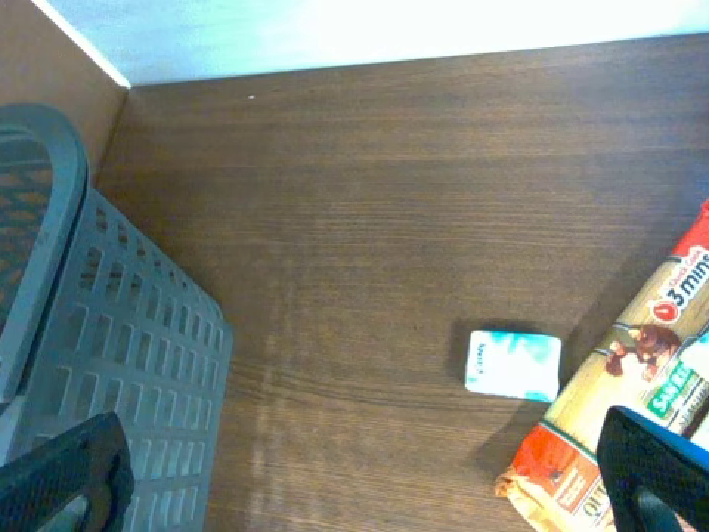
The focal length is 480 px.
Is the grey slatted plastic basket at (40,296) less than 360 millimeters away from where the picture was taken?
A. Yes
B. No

A. Yes

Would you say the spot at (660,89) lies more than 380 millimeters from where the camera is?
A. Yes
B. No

A. Yes

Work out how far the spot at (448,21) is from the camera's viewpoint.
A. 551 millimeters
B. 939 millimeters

A. 551 millimeters

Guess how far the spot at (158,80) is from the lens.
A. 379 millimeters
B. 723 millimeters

B. 723 millimeters

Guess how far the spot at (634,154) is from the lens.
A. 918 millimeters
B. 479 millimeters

B. 479 millimeters

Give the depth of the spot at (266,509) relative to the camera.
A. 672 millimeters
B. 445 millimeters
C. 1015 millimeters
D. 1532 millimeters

B. 445 millimeters

